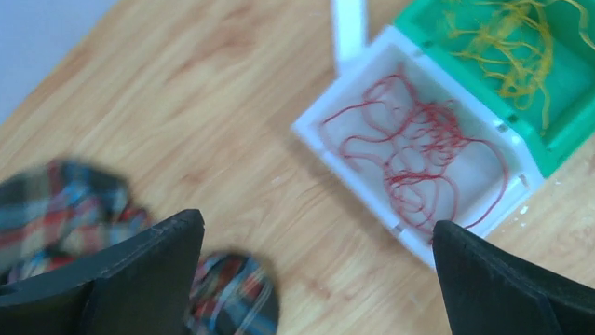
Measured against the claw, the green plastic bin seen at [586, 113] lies right.
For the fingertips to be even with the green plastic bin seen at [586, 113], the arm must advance 16.6 centimetres.
